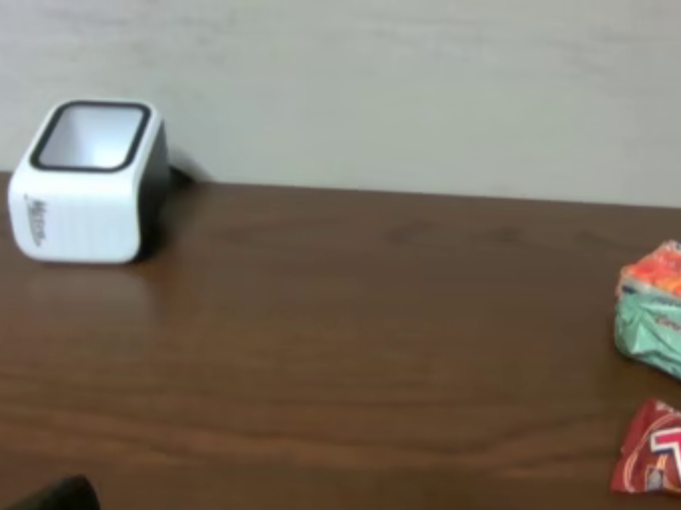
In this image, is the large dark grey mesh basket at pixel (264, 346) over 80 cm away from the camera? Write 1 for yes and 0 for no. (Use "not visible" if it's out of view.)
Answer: not visible
Give a pixel on a small orange packet, and its distance along the optical axis in centimeters. (Use "not visible" if it's out of view.)
Answer: (675, 273), 42.4 cm
